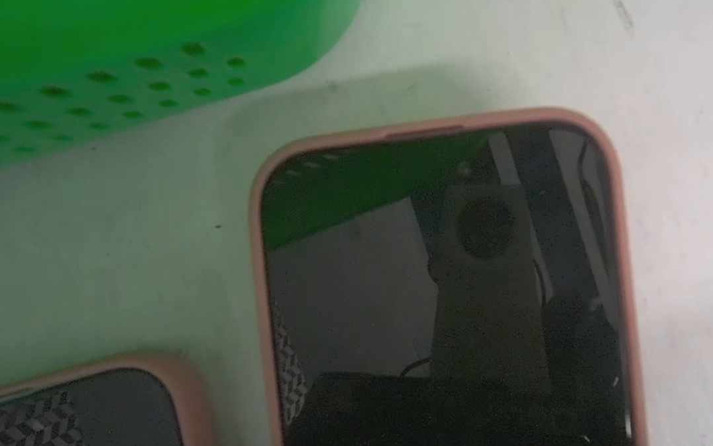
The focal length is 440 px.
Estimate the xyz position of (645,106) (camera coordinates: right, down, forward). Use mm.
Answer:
(84, -32, 117)

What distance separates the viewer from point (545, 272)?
0.085 m

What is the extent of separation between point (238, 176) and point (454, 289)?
6.5cm

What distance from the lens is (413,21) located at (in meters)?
0.119

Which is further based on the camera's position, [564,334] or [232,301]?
[232,301]

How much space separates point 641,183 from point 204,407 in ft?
0.423

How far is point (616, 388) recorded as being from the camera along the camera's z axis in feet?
0.261

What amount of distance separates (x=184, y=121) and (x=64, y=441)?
2.94 inches

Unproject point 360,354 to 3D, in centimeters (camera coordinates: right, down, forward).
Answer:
(0.1, 2.5, 9.2)

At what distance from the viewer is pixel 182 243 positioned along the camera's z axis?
121 millimetres

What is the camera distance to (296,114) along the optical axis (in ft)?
0.397

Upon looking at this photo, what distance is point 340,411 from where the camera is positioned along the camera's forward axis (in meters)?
0.091

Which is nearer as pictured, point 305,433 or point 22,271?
point 305,433

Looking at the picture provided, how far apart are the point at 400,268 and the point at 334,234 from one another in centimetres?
1.5

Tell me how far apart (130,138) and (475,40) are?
0.095 metres

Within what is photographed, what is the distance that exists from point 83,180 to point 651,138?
6.04 inches

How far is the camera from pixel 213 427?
12.0 cm

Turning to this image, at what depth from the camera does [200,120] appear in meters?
0.122

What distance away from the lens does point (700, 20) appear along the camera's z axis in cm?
11.8

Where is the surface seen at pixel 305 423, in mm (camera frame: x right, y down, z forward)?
(-9, 37, 91)

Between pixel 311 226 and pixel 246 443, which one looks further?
pixel 246 443
